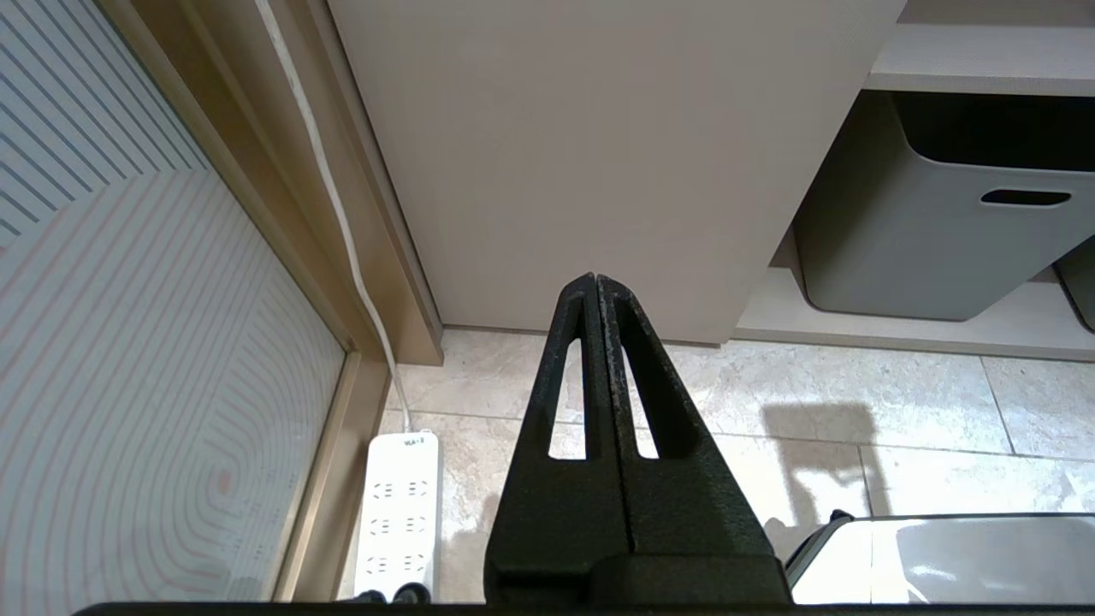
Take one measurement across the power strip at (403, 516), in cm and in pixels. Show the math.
Physical size ≈ 9.7 cm
Endpoints: (360, 514), (440, 518)
Apparent size = √((440 − 360)² + (518 − 514)²) = 80 px
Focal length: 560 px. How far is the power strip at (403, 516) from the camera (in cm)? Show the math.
Distance = focal length × physical size ÷ apparent size = 560 × 9.7 ÷ 80 = 67.9 cm
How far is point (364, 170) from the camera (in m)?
0.502
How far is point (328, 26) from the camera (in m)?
0.409
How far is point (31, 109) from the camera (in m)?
0.288
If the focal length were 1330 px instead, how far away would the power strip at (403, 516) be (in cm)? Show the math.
Distance = focal length × physical size ÷ apparent size = 1330 × 9.7 ÷ 80 = 161.3 cm
